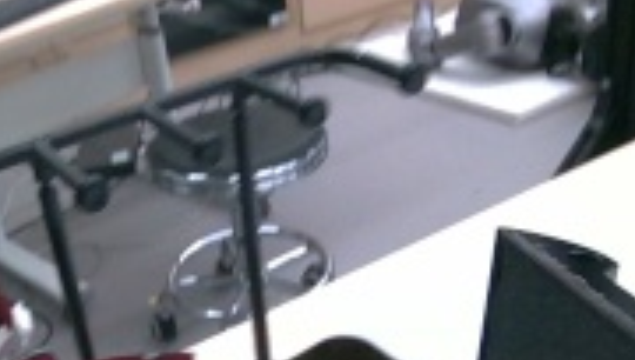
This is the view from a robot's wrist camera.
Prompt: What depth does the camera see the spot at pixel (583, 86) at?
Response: ~2.40 m

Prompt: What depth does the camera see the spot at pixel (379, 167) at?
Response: ~2.17 m

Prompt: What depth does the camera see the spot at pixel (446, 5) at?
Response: ~3.39 m

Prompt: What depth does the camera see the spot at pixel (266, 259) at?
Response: ~1.63 m

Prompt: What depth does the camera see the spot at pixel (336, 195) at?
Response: ~2.04 m

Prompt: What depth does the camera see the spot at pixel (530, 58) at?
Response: ~2.50 m

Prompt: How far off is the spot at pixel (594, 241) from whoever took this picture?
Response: ~0.54 m

